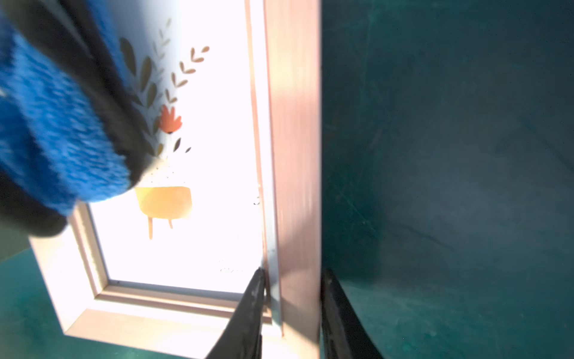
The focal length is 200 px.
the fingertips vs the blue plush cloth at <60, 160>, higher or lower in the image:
lower
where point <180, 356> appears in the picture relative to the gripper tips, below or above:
below
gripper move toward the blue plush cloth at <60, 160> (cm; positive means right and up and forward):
-8.2, +6.1, +0.4
